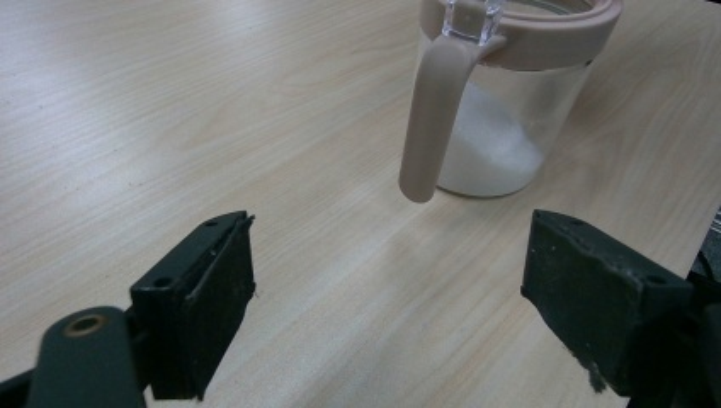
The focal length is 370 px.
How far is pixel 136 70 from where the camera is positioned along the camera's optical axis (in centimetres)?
28.2

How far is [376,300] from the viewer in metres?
0.16

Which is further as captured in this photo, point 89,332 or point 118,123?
point 118,123

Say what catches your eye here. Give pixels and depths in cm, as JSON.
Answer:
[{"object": "jar", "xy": [502, 109], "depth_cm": 16.3}]

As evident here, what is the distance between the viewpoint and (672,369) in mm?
63

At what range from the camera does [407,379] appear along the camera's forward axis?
0.457 feet

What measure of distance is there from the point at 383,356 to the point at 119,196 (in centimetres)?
16.1

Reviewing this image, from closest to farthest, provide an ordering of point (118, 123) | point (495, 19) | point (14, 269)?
point (495, 19)
point (14, 269)
point (118, 123)

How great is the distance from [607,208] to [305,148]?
0.573 ft

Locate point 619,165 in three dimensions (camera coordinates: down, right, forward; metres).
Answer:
(-0.024, 0.159, 0.224)

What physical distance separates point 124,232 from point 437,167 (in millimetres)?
154

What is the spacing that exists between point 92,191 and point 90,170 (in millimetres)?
18

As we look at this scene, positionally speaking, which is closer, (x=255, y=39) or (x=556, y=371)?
(x=556, y=371)

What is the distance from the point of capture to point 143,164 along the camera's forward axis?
0.21m

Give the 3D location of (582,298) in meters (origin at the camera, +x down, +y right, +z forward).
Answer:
(0.019, 0.045, 0.075)

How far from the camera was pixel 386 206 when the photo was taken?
0.647ft

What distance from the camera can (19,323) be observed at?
0.490ft

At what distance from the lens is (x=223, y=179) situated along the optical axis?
207 millimetres
